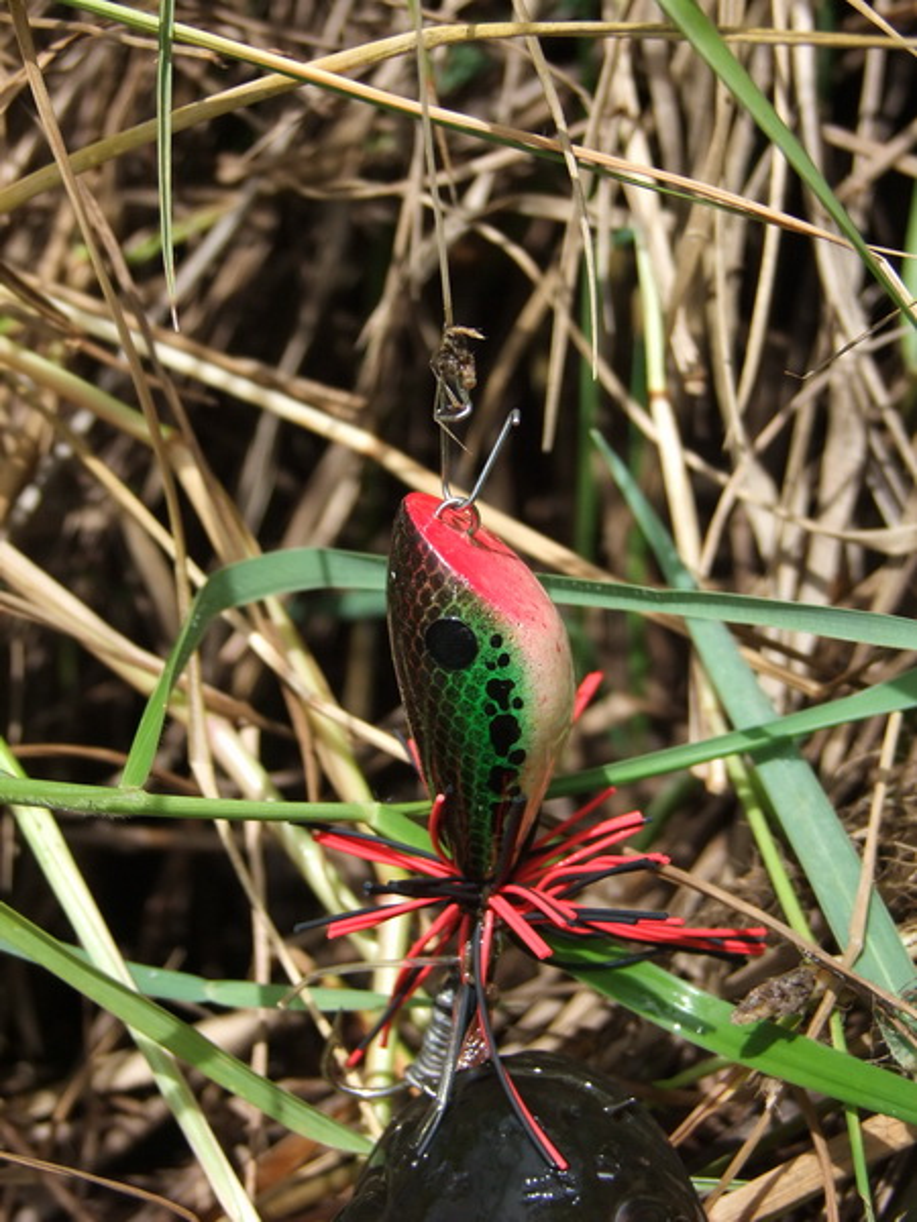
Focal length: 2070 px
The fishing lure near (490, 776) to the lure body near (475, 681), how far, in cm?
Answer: Approximately 1.1 cm
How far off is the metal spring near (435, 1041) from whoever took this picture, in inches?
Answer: Approximately 9.2 in
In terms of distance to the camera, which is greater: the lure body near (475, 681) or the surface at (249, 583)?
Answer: The surface at (249, 583)
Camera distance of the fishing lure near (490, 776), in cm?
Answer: Approximately 22.0 cm
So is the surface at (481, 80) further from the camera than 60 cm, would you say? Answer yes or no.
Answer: No
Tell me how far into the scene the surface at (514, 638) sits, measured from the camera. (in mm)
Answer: Approximately 215 mm
